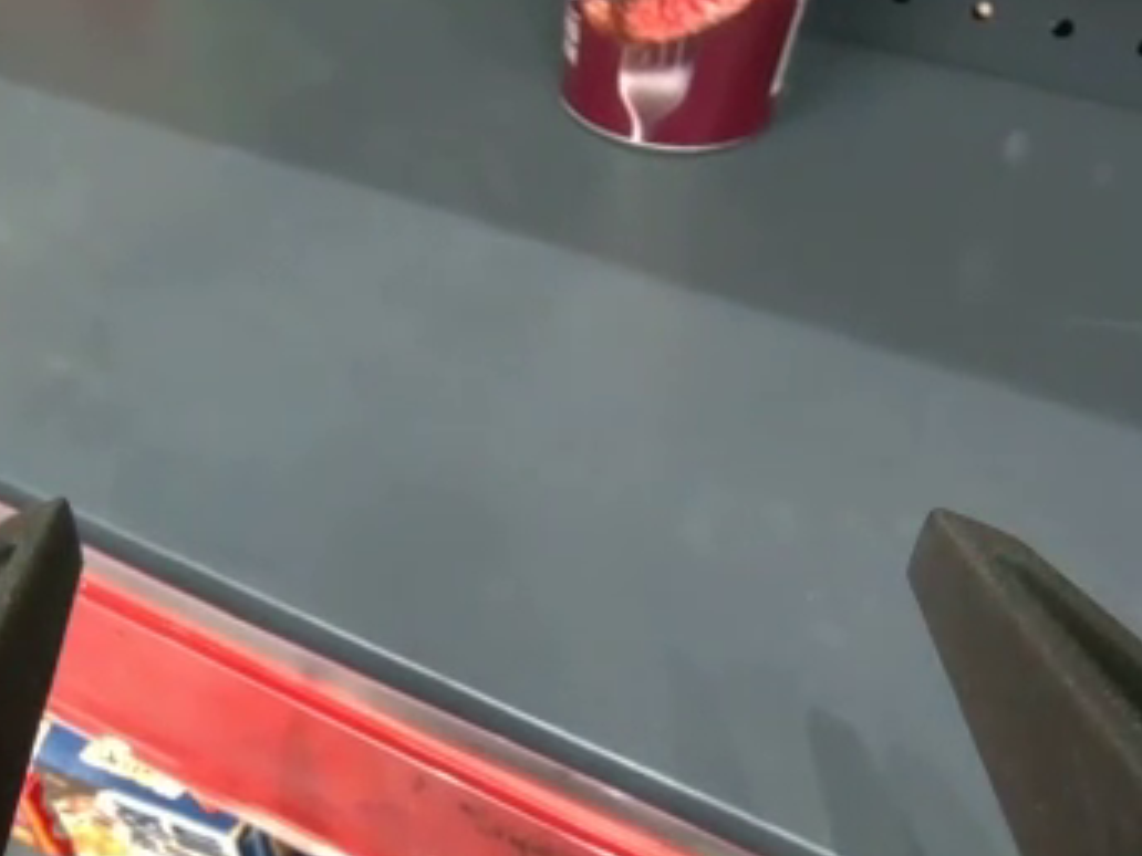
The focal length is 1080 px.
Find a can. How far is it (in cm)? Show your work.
Pixel: (678, 41)
Edge pixels: (566, 64), (785, 64)
Apparent size = 785 - 566 = 219 px
Real size ≈ 6.9 cm
Distance = focal length * real size / apparent size = 1080 * 6.9 / 219 = 34.0 cm
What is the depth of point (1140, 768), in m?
0.09
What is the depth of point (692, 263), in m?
0.30
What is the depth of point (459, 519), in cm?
25.4
